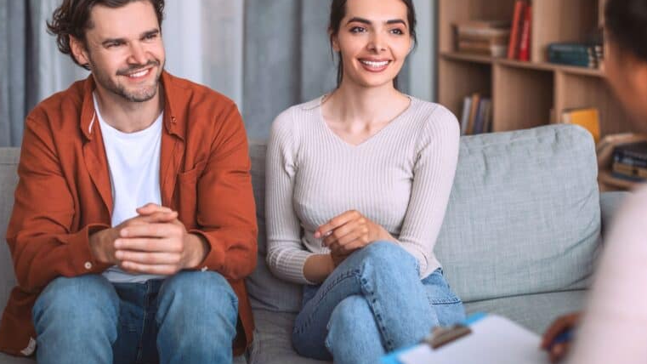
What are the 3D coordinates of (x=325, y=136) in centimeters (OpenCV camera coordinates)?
(0, -10, 213)

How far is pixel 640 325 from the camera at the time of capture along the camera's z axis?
85cm

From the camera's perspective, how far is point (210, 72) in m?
4.11

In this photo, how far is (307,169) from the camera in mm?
2096

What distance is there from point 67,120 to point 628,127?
2373 millimetres

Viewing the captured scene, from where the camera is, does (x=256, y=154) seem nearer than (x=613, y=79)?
No

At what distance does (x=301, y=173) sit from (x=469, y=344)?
1025 mm

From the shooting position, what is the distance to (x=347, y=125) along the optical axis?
215 cm

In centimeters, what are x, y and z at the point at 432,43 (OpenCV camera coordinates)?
(51, -65, 446)

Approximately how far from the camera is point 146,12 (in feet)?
6.71

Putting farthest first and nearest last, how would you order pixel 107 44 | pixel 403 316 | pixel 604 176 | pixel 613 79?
1. pixel 604 176
2. pixel 107 44
3. pixel 403 316
4. pixel 613 79

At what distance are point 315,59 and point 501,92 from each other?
81 cm

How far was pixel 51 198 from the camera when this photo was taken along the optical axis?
194 centimetres

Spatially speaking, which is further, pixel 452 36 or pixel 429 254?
pixel 452 36

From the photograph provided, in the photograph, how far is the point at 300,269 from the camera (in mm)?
2037

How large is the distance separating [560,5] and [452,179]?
6.36ft

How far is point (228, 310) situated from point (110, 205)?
356 mm

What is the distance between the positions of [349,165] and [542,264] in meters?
0.53

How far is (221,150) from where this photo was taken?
2.01m

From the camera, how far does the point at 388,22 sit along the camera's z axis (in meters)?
2.13

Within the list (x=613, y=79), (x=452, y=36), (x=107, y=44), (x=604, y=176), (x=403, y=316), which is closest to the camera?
(x=613, y=79)

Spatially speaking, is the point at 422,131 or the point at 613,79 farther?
the point at 422,131

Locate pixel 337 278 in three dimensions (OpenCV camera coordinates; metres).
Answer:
(0.03, 0.19, 1.82)
